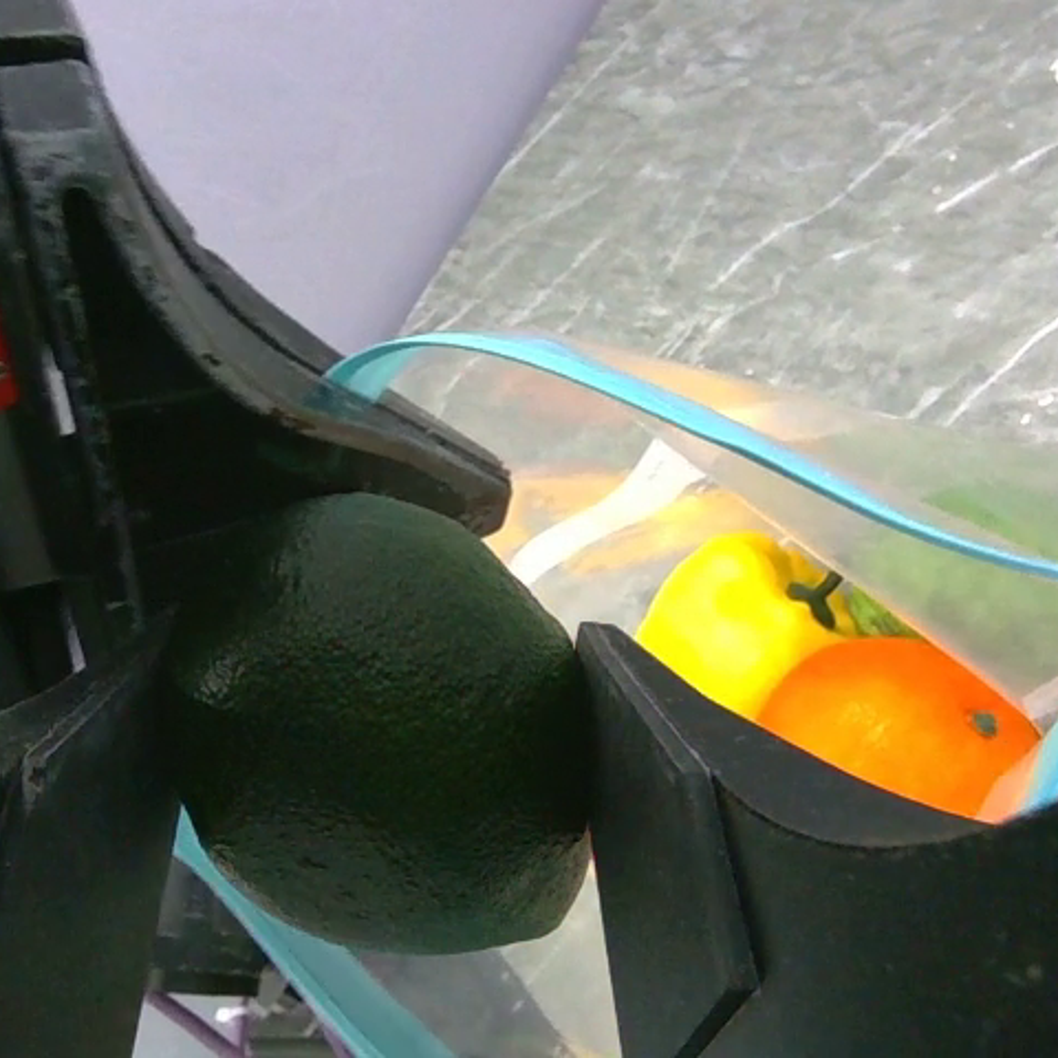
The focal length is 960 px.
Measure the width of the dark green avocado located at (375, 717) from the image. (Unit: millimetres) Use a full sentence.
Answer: To fit around the dark green avocado located at (375, 717), the fingers should spread 56mm.
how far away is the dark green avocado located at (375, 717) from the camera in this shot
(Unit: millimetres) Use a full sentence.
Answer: The camera is separated from the dark green avocado located at (375, 717) by 114mm.
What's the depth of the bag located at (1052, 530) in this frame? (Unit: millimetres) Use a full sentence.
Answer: In this image, the depth of the bag located at (1052, 530) is roughly 313mm.
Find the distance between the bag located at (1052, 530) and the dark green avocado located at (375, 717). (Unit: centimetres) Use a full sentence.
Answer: A string stretched from the bag located at (1052, 530) to the dark green avocado located at (375, 717) would measure 29.2cm.
